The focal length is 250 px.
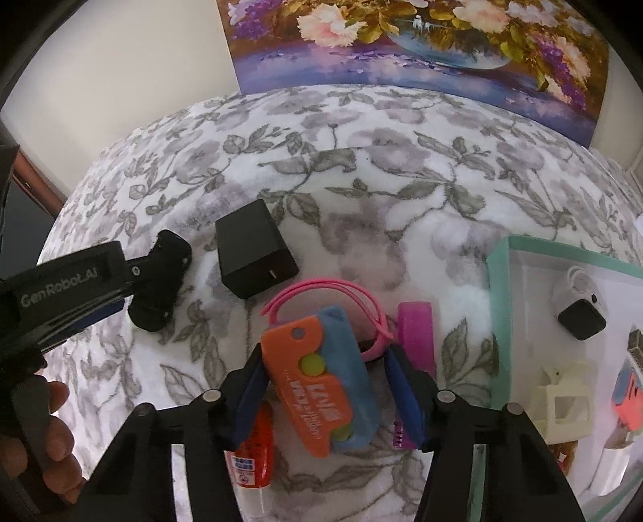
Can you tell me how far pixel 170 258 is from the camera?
155 millimetres

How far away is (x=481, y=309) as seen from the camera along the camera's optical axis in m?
0.13

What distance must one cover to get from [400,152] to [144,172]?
0.33 metres

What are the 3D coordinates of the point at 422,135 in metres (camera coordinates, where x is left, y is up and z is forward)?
(-0.093, 0.142, 0.195)

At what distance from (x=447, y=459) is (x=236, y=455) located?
103 mm

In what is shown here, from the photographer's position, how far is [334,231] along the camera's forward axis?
164 mm

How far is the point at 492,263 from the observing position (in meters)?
0.13

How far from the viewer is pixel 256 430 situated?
4.21 inches

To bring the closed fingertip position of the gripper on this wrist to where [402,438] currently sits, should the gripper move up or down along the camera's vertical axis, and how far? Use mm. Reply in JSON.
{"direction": "down", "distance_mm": 42}

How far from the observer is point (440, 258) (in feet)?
0.48

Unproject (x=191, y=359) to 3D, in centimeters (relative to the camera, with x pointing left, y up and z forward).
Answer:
(8.9, -5.1, 14.2)

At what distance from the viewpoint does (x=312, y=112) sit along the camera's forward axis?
23.3cm

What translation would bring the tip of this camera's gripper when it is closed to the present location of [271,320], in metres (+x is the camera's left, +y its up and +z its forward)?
(0.032, 0.015, 0.008)

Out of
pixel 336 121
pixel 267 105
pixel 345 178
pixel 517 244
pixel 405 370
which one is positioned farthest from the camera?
pixel 267 105

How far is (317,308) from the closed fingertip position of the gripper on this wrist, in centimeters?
2.7

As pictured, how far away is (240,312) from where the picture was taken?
0.15 m

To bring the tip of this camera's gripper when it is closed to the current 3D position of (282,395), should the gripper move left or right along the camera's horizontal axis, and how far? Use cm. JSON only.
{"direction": "left", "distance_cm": 2.0}

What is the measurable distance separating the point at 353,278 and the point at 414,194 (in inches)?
3.17

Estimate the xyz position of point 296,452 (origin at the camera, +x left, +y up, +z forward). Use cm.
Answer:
(1.6, -9.5, 11.4)

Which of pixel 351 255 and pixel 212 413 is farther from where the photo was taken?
pixel 351 255

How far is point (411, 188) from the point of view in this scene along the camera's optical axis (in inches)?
6.65

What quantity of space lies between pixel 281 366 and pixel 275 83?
1.233 ft

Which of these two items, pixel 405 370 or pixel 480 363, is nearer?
pixel 405 370

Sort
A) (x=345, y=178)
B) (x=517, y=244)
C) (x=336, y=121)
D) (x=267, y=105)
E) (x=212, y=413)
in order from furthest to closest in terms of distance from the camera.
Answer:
1. (x=267, y=105)
2. (x=336, y=121)
3. (x=345, y=178)
4. (x=517, y=244)
5. (x=212, y=413)

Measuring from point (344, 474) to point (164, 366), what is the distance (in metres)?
0.14
